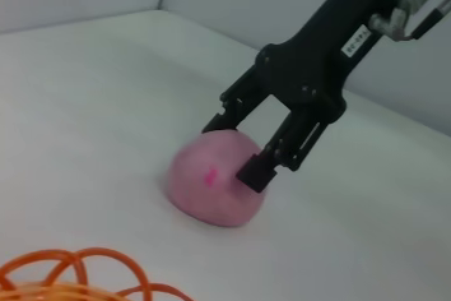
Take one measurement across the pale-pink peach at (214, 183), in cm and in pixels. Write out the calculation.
Actual span ~ 5.8 cm
Endpoints: (214, 132), (214, 225)
Span in pixels = 225 - 132 = 93 px
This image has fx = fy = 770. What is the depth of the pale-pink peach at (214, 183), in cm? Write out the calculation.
Distance = focal length * actual span / span in pixels = 770 * 5.8 / 93 = 48.0 cm
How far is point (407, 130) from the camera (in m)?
0.80
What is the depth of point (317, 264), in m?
0.49
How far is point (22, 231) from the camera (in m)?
0.41
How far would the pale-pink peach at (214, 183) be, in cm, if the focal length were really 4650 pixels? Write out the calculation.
Distance = focal length * actual span / span in pixels = 4650 * 5.8 / 93 = 290.0 cm
